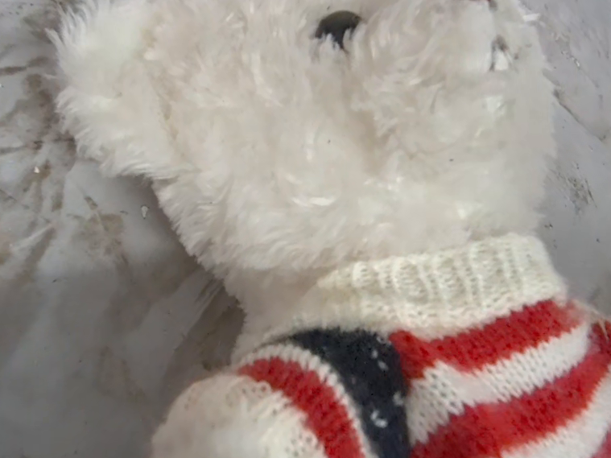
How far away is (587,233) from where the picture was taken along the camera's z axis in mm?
359

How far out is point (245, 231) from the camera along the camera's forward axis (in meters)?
0.14

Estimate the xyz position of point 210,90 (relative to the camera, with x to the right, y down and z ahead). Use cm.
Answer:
(-2.7, -3.5, 14.5)

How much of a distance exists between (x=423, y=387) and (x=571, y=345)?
0.04 meters

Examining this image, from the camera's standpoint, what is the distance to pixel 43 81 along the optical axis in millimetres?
170

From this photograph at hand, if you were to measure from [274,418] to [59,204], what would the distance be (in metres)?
0.10

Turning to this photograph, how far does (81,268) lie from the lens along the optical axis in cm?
16.0

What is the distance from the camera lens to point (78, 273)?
0.16 meters

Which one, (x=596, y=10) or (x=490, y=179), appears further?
(x=596, y=10)

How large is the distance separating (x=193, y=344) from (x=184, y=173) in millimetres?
56

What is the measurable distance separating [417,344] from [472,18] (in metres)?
0.07

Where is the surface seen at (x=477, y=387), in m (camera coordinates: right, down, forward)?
(0.034, 0.030, 0.118)

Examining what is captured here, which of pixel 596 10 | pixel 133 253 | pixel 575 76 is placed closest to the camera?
pixel 133 253

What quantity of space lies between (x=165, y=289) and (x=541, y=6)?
0.39 meters

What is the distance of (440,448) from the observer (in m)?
0.11

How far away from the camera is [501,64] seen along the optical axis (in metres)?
0.13

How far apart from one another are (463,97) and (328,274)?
1.96 inches

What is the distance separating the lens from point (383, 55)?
0.13 m

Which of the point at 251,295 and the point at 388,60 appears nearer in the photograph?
the point at 388,60

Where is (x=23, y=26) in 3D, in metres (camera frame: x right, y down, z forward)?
(-0.096, -0.064, 0.172)

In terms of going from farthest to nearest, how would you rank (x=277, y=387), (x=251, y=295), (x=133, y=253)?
(x=133, y=253), (x=251, y=295), (x=277, y=387)

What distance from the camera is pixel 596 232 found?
14.46 inches

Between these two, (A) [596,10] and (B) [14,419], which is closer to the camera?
(B) [14,419]
